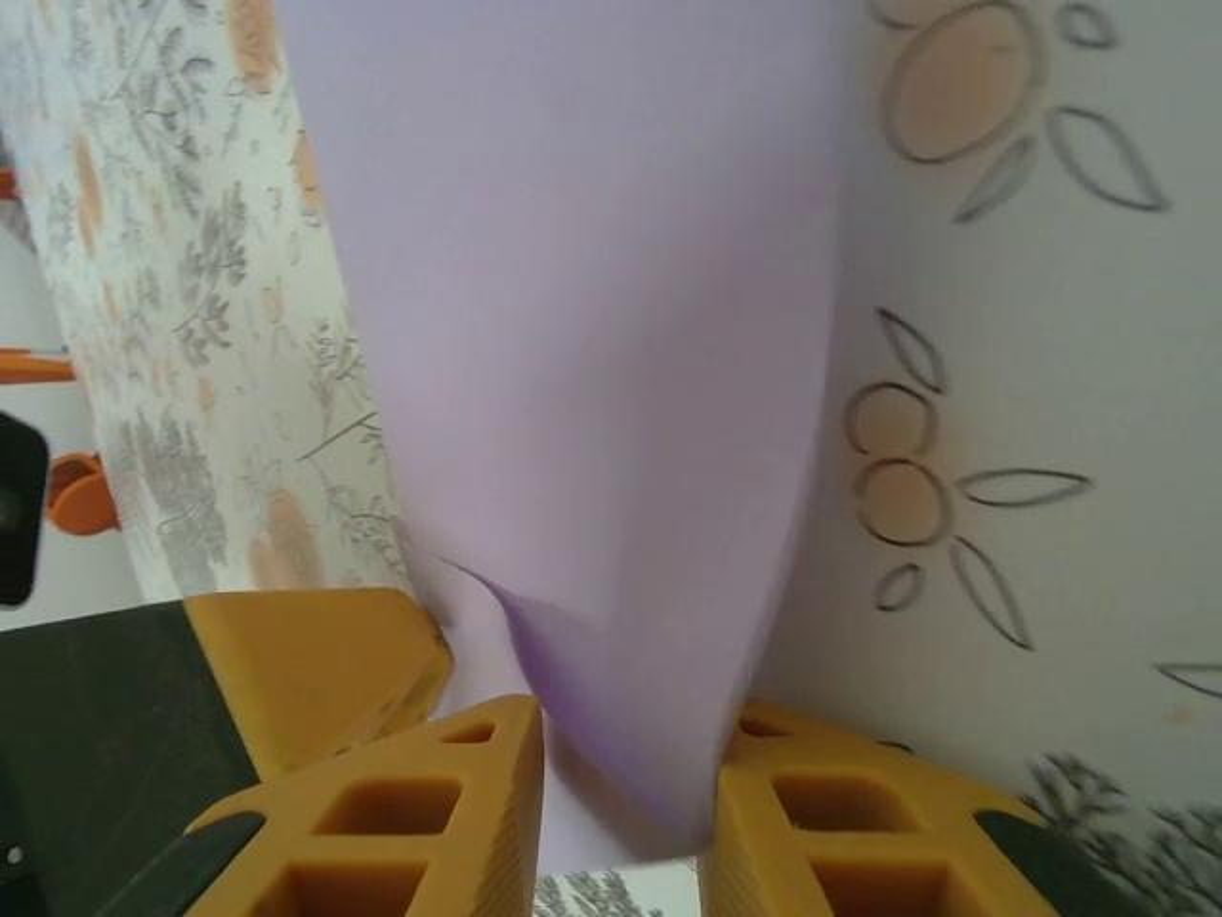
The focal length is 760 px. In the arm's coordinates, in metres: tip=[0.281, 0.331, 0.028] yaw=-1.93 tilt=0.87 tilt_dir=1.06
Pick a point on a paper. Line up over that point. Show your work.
Paper: pixel (575, 344)
Going straight down, the gripper lands at: (655, 708)
Error right in the image ≈ -0.021 m
Error up in the image ≈ 0.044 m
Image right, in the arm's axes = (cos(yaw), sin(yaw)) = (cos(-1.93), sin(-1.93)) = (-0.352, -0.936)
Image up, in the arm's axes = (-sin(yaw), cos(yaw)) = (0.936, -0.352)
Move = error right × image right + error up × image up = -0.021 × (-0.352, -0.936) + 0.044 × (0.936, -0.352) = (0.049, 0.004) m
Goal = tip + move = (0.281, 0.331) + (0.049, 0.004) = (0.330, 0.335) m
Length of the move = √(0.049² + 0.004²) = 0.049 m
Already lined up (within 0.02 m)? 0.049 ≥ 0.02, so no
